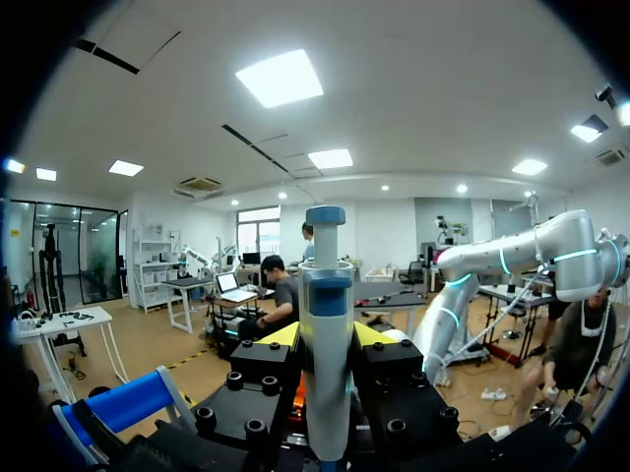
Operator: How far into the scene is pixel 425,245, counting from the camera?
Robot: Around 16.2 feet.
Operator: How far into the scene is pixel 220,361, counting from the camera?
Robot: Around 6.1 feet.
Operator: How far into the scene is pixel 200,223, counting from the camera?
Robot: Around 16.1 feet.
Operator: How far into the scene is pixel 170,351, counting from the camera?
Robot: Around 5.9 feet.
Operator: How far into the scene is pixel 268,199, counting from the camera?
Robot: Around 16.2 feet.
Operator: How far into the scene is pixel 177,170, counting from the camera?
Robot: Around 9.0 feet.
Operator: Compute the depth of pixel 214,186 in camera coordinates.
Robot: Around 12.5 feet.
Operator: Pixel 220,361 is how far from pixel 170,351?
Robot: Around 2.4 feet.
